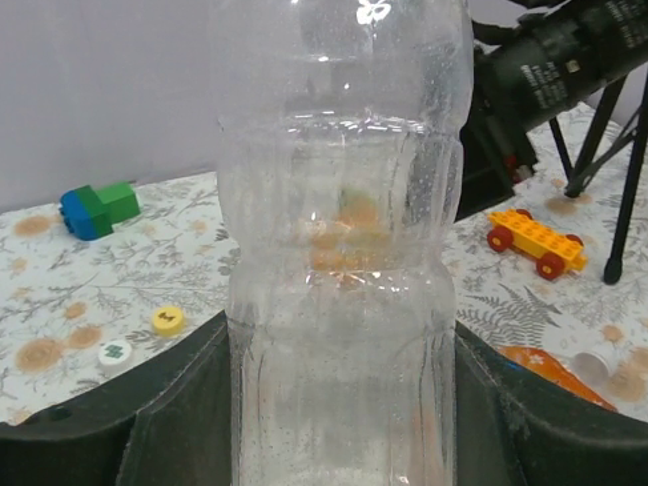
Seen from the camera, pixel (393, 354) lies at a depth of 10.3 cm.
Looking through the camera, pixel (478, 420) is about 9.5 cm away.
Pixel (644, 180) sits 70.7 cm from the camera.
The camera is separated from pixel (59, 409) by 7.9 cm.
